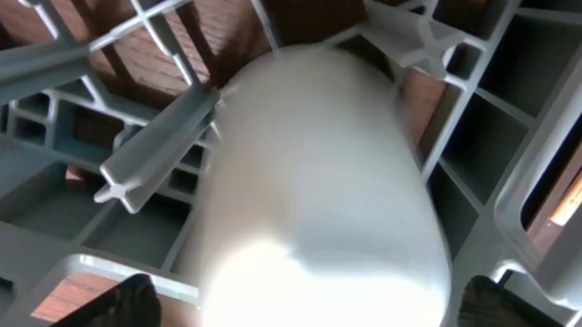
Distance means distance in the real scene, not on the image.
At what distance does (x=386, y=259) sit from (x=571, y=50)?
89mm

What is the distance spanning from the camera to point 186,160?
17.4cm

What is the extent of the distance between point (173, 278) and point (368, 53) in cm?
10.9

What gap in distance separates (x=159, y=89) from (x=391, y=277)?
0.439 feet

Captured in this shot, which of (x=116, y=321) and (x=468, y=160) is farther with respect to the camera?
(x=468, y=160)

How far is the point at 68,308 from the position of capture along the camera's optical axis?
23.1 cm

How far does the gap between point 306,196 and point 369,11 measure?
0.304 feet

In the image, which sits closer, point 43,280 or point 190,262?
point 43,280

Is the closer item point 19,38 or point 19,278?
point 19,278

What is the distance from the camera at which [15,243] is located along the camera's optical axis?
5.24 inches

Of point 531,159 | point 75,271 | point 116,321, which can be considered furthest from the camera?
point 75,271

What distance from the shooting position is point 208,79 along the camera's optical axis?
17.6cm

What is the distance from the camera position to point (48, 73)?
14.1 centimetres

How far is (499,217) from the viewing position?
0.396 ft

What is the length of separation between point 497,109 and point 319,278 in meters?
0.103

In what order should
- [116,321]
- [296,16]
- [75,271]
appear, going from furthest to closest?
1. [296,16]
2. [75,271]
3. [116,321]

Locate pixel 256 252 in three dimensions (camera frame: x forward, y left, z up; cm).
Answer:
(8.5, 0.7, -1.8)

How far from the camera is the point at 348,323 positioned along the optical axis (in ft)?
0.297

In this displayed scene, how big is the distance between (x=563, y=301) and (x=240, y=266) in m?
0.075

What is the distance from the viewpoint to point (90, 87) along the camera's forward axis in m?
0.162

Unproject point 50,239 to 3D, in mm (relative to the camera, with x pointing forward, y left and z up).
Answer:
(139, 81, -26)

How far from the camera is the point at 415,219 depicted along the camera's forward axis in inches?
3.68

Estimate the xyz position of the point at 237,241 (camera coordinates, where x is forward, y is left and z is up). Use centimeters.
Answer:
(8.8, 1.1, -1.7)
